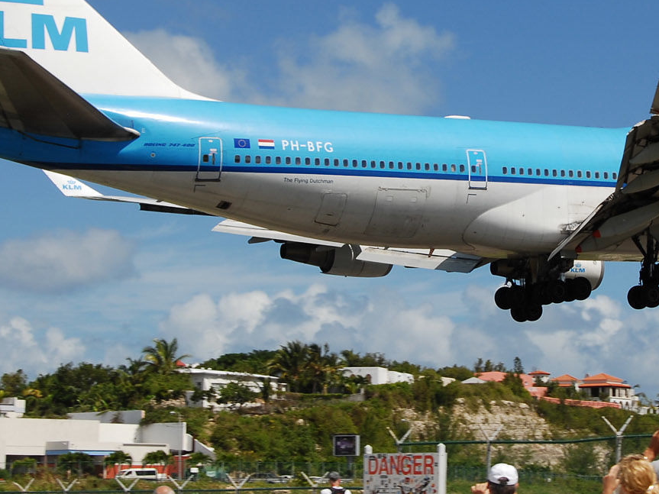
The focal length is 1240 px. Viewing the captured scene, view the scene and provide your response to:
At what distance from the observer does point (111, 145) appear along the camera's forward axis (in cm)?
1943

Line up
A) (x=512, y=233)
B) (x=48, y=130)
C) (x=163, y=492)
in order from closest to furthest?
1. (x=163, y=492)
2. (x=48, y=130)
3. (x=512, y=233)

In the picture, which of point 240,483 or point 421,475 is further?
point 240,483

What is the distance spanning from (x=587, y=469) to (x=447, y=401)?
43816 mm

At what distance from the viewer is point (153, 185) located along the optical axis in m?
20.0

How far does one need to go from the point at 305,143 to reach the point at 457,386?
39088 mm

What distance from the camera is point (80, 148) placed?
19318mm

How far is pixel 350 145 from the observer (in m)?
21.0

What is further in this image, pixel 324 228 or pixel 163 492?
pixel 324 228

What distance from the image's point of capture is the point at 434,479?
538 inches

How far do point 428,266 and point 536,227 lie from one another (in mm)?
4603

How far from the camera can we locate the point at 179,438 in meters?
71.0

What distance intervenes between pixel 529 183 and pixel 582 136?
79.1 inches

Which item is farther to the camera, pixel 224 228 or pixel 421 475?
pixel 224 228

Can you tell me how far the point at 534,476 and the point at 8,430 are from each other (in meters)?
64.4

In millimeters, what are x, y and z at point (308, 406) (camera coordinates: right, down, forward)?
(-1254, 9644, 76339)

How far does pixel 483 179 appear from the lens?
22.0m

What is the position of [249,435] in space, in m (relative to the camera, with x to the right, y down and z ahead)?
(-4.20, 9.95, 66.95)

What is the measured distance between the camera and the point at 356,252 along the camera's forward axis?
25954 millimetres

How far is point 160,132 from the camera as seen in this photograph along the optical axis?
19.8 meters

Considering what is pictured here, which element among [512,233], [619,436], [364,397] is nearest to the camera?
[619,436]

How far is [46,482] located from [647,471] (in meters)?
44.9

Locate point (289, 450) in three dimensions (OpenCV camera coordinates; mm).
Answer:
(-1912, 9954, 62092)
